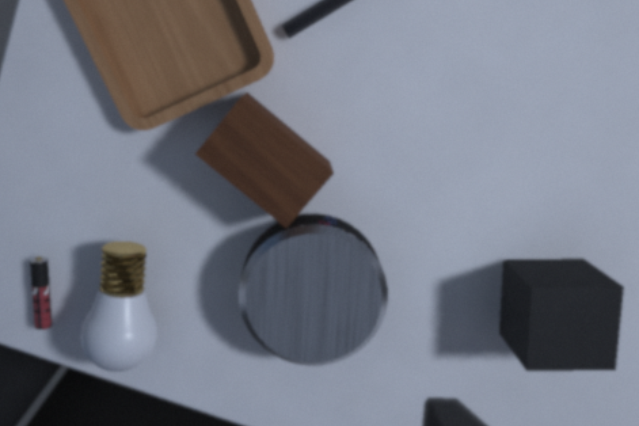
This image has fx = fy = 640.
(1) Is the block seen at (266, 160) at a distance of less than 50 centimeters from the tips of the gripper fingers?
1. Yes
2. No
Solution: 1.
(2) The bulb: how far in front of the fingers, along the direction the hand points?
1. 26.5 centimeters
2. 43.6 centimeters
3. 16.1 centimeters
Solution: 1.
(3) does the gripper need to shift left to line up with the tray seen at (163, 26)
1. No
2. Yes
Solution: 2.
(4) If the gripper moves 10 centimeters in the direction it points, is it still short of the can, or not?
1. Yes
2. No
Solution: 1.
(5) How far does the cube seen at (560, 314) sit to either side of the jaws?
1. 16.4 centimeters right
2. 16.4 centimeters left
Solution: 1.
